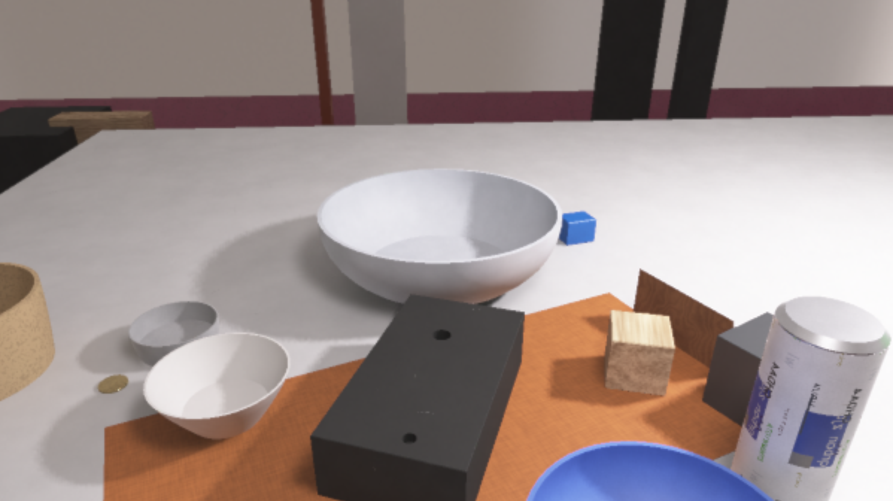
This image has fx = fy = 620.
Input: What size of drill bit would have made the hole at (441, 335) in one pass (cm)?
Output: 1.4 cm
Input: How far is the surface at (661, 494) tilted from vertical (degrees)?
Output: 52 deg
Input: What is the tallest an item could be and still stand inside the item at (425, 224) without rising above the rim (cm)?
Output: 6.6 cm
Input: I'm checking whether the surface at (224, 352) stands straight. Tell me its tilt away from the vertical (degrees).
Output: 30 deg
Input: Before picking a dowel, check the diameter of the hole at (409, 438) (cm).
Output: 0.9 cm
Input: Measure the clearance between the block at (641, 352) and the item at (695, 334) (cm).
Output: 2.9 cm
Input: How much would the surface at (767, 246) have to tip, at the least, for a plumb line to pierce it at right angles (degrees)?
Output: 0 deg
